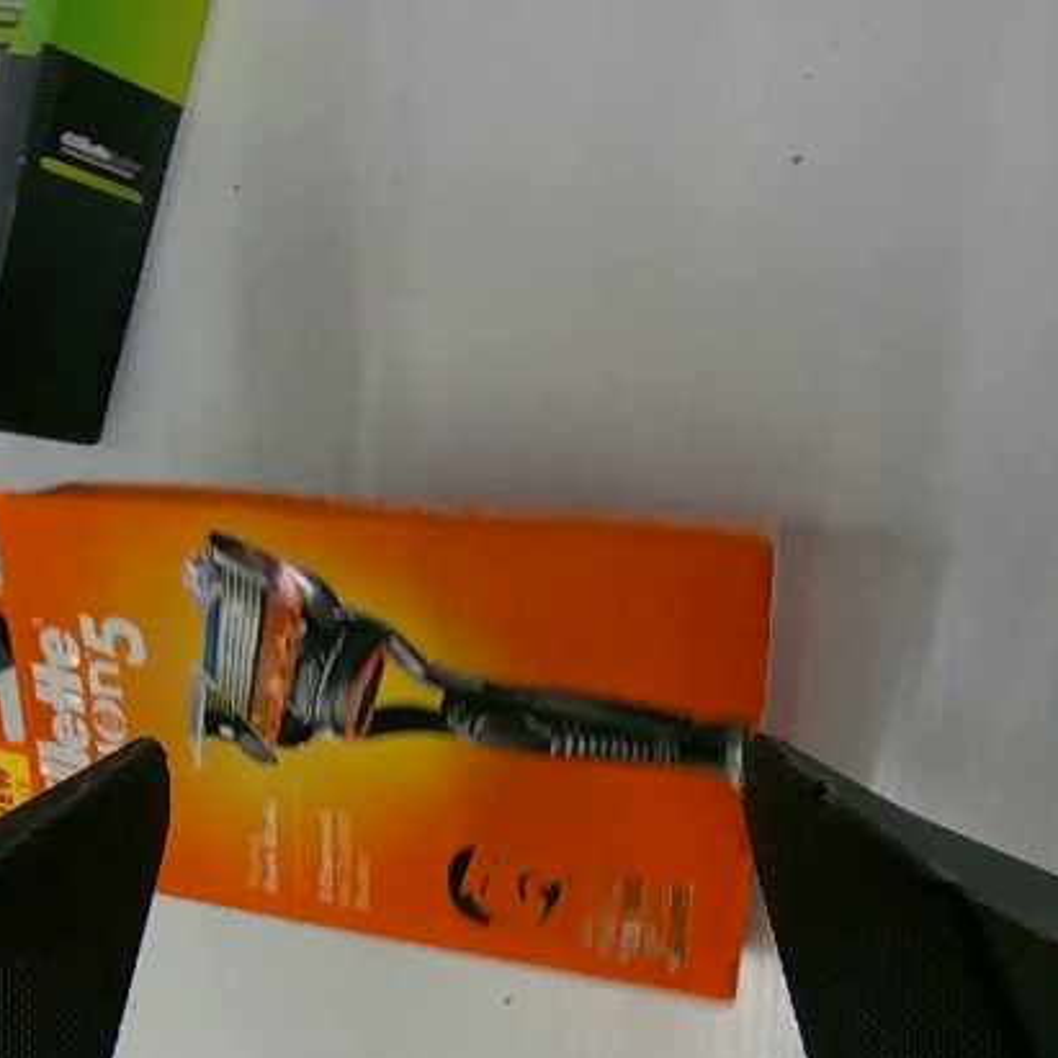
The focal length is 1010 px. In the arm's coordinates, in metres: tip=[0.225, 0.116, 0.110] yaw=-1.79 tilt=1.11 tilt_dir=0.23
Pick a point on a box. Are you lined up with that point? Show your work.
Box: at (60, 96)
Going straight down, the gripper lands at: (651, 744)
Gap right in the image ≈ -0.230 m
Gap up in the image ≈ 0.221 m
Image right, in the arm's axes = (cos(yaw), sin(yaw)) = (cos(-1.79), sin(-1.79)) = (-0.217, -0.976)
Image up, in the arm's axes = (-sin(yaw), cos(yaw)) = (0.976, -0.217)
Move = gap right · image right + gap up · image up = -0.230 · (-0.217, -0.976) + 0.221 · (0.976, -0.217) = (0.266, 0.177) m
New position = tip + move = (0.225, 0.116) + (0.266, 0.177) = (0.491, 0.293) m
Length of the move = √(0.266² + 0.177²) = 0.320 m
Lined up (within 0.02 m)? 0.320 ≥ 0.02, so no
